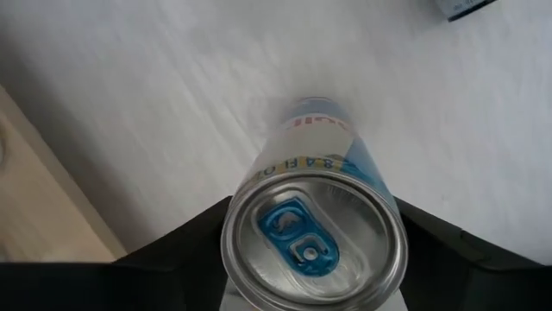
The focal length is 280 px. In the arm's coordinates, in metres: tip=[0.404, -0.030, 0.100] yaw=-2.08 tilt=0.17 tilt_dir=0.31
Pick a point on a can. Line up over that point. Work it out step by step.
Can: at (313, 226)
Spot straight below the gripper: (304, 206)
Error right in the picture: about 0.004 m
Error up in the picture: about 0.009 m (as if seen from straight overhead; perspective puts the point's pixel below the landing spot)
Picture right, in the arm's axes = (cos(yaw), sin(yaw)) = (cos(-2.08), sin(-2.08)) = (-0.487, -0.873)
Picture up, in the arm's axes = (-sin(yaw), cos(yaw)) = (0.873, -0.487)
Move = error right * picture right + error up * picture up = 0.004 * (-0.487, -0.873) + 0.009 * (0.873, -0.487) = (0.006, -0.008) m
Goal = tip + move = (0.404, -0.030) + (0.006, -0.008) = (0.410, -0.038) m
Distance to move = sqrt(0.006^2 + (-0.008)^2) = 0.010 m
Lined up already (within 0.02 m)? 0.010 < 0.02, so yes
